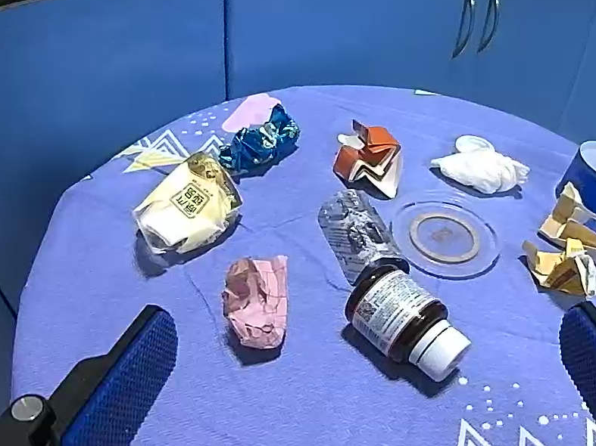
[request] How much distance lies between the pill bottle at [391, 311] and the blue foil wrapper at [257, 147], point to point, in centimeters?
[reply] About 20 centimeters.
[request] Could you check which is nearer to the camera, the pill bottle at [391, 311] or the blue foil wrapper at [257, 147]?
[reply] That would be the pill bottle.
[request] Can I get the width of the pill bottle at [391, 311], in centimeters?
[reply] I'd say 4 centimeters.
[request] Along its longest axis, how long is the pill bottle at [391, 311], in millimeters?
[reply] Somewhere around 72 millimeters.
